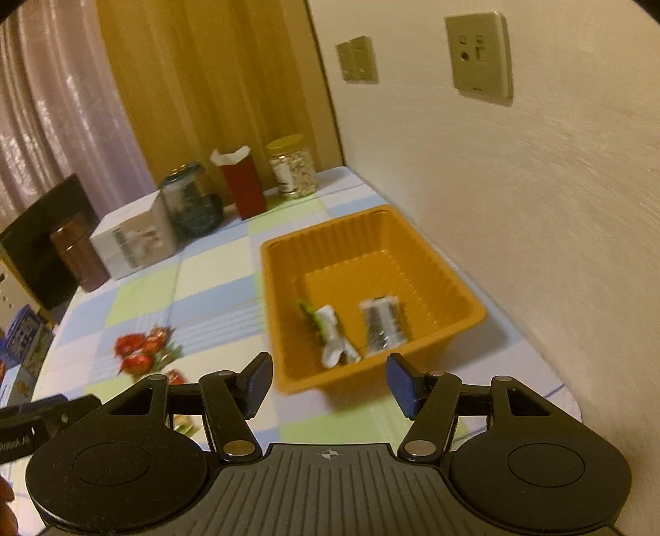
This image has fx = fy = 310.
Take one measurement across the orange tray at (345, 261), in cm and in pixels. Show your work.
Physical span ≈ 21.9 cm
Edges: (267, 311), (458, 278)
Span in the image = √((458 − 267)² + (311 − 278)²) = 194 px
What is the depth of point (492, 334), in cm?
32.9
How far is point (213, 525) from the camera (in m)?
0.035
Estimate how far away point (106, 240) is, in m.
0.590
